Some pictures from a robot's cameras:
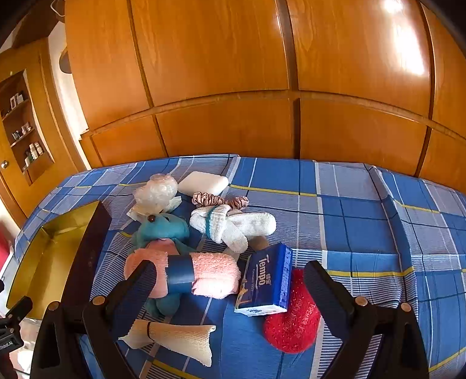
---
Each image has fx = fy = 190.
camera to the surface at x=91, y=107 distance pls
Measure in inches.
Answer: 19.6 inches from the camera.
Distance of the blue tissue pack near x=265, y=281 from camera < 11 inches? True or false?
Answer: True
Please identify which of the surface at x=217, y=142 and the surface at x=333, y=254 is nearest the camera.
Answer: The surface at x=333, y=254 is the nearer one.
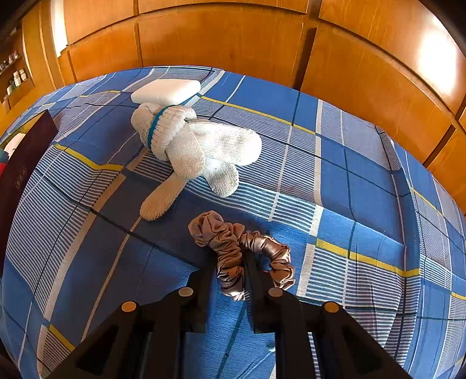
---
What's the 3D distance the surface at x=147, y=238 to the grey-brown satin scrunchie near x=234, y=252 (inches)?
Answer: approx 2.5 inches
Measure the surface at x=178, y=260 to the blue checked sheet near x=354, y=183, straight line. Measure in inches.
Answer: It's about 7.7 inches.
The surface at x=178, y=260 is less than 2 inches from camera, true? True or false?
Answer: False
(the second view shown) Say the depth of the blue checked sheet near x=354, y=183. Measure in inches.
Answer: Close to 7.0 inches.
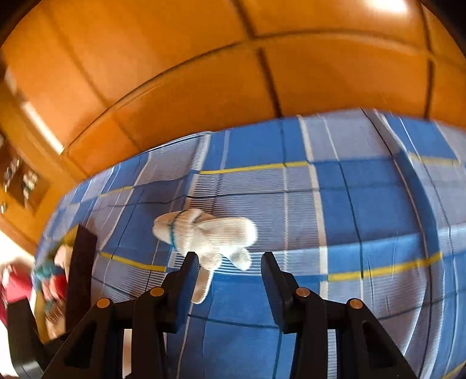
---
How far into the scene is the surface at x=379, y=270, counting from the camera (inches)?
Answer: It's roughly 4.8 inches from the lens.
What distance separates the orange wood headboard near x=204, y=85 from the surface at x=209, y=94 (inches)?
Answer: Close to 0.8 inches.
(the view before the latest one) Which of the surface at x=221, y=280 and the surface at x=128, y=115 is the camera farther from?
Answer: The surface at x=128, y=115 is further away.
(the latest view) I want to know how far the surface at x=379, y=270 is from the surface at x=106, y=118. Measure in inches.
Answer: Just about 24.5 inches.
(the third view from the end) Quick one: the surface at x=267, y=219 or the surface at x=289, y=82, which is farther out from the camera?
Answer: Probably the surface at x=289, y=82.
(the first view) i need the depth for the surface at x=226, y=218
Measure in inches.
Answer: About 9.0 inches.
